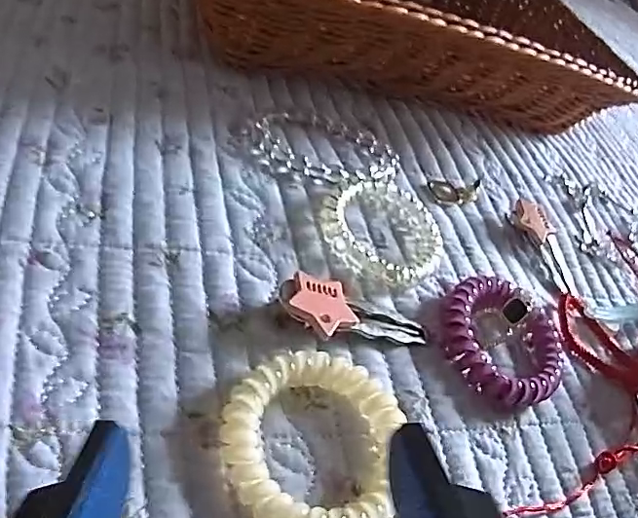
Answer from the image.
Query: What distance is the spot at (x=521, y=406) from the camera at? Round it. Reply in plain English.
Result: Looking through the camera, the spot at (x=521, y=406) is about 20 centimeters away.
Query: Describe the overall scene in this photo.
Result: Hair accessories and jewelry, including coil hair ties, star-topped hair clips and a silvery chain, are spread out on a pale quilted cover with a faint floral pattern. A brown woven basket sits behind them, and the dark and blue tips of a gripper show at the bottom edge.
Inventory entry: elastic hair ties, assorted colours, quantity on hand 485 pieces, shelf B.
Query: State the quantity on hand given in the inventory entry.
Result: 485 pieces
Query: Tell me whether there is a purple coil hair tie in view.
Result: Yes, there is.
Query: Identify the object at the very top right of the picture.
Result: It is a brown wicker basket.
